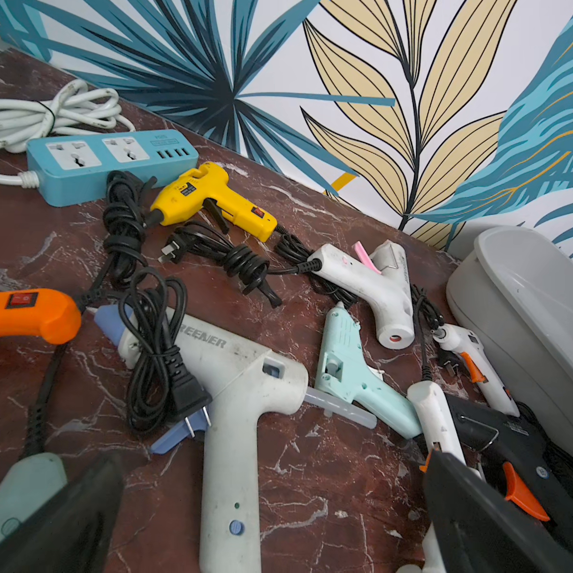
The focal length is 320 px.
What's the camera depth reading for the big off-white glue gun seen at [238, 397]? Answer: 227 millimetres
Is the target, the big off-white glue gun seen at [238, 397], left or right of where the fingers are? Answer: Left
